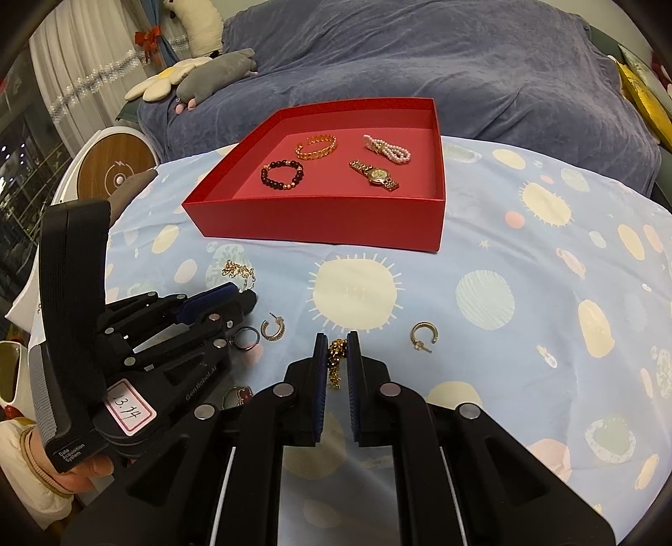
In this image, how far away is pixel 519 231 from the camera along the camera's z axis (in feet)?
0.60

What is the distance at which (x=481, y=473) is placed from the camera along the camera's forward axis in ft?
0.13

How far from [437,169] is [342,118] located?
186 mm

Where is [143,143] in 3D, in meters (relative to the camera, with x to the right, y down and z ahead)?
(-0.910, -0.608, 0.850)

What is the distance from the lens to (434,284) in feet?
0.57

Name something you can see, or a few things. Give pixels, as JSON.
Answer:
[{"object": "gold chain", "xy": [336, 361]}]

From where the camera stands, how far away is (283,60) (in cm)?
89.8

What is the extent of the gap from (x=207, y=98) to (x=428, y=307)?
123.7cm

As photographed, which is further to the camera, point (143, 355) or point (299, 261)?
point (299, 261)

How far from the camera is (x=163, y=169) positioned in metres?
0.45

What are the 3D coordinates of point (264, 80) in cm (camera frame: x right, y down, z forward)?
(-28.4, -76.5, 78.8)

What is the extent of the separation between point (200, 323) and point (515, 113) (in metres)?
0.83

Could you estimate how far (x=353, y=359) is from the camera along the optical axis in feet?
0.33

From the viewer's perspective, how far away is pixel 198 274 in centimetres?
22.5

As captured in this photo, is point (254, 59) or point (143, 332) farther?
point (254, 59)

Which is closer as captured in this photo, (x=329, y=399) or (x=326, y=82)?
(x=329, y=399)

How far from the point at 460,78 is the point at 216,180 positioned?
717 millimetres

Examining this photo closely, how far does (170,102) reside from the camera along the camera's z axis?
853 millimetres
